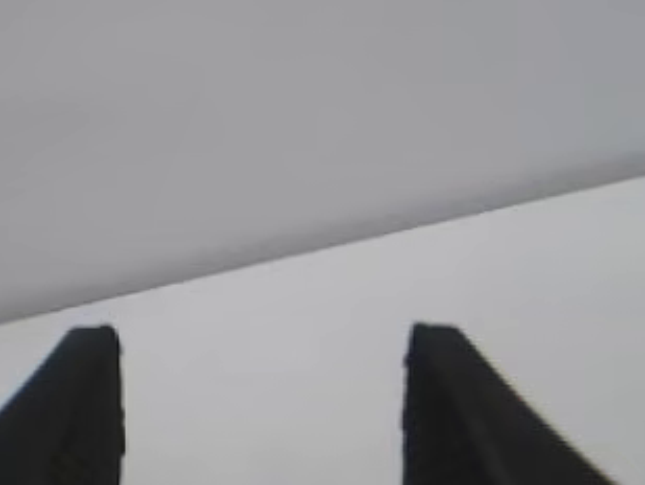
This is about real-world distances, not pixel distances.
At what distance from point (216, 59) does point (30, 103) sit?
0.211 ft

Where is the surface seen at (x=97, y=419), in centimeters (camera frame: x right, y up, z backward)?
(-2.2, -1.7, -10.5)

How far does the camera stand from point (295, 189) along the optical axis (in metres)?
0.405

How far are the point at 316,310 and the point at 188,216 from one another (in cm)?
5.9

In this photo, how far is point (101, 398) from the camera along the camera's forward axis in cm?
10.6

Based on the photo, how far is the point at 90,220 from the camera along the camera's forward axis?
389 mm

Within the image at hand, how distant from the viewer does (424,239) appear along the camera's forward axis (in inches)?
16.29

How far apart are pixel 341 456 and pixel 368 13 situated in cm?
14.8

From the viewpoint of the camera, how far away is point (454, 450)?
102mm

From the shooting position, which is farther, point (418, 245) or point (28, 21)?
point (418, 245)

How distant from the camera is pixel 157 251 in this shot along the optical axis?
1.329 feet

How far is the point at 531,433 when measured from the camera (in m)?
0.098

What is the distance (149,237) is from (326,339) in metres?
0.078

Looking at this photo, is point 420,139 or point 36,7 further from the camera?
point 420,139

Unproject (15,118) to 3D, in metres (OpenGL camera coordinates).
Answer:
(-0.103, 0.042, -0.356)

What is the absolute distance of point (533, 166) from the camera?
0.430m

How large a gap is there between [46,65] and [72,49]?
0.033ft

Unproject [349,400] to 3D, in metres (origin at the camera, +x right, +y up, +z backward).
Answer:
(0.009, -0.051, -0.360)

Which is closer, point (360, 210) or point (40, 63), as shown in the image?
point (40, 63)

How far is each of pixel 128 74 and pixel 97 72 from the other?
10 mm

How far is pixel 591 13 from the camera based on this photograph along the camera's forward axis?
0.394m
